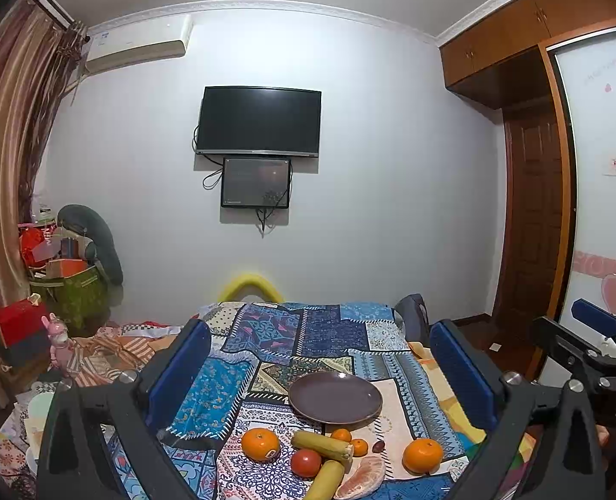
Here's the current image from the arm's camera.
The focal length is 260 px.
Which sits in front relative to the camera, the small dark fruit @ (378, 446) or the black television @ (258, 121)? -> the small dark fruit
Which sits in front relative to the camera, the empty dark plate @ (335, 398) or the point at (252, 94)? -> the empty dark plate @ (335, 398)
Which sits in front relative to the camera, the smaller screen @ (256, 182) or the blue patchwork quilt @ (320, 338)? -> the blue patchwork quilt
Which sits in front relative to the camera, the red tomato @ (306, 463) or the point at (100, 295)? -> the red tomato @ (306, 463)
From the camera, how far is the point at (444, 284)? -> 74.4 inches
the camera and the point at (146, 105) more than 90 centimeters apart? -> yes
